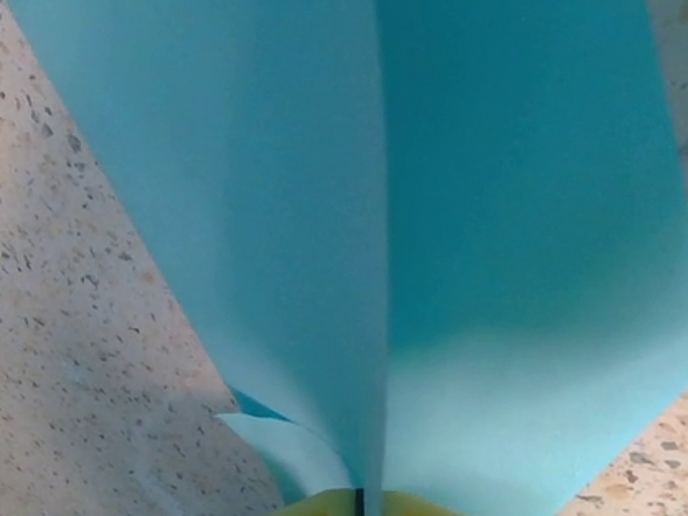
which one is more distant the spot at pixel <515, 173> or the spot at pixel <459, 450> The spot at pixel <459, 450>.
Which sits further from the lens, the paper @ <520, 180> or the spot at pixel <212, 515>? The spot at pixel <212, 515>.
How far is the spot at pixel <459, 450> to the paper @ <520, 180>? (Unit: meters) 0.054 metres.
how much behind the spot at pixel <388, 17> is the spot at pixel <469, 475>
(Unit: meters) 0.036 metres.
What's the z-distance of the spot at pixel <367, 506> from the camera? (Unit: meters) 0.081 metres.
